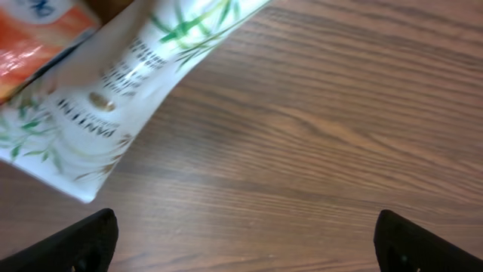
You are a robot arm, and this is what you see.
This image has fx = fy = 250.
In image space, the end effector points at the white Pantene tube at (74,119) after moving up.
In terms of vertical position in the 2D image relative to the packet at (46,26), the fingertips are further down.
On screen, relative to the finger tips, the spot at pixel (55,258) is lower.
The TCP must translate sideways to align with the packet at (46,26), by 9.0 centimeters left.
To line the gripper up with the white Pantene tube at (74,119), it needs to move 8.6 centimeters left.
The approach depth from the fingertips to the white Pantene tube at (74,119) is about 4.5 centimeters.
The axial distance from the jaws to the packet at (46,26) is 5.3 centimeters.
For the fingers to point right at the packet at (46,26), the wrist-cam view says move up.
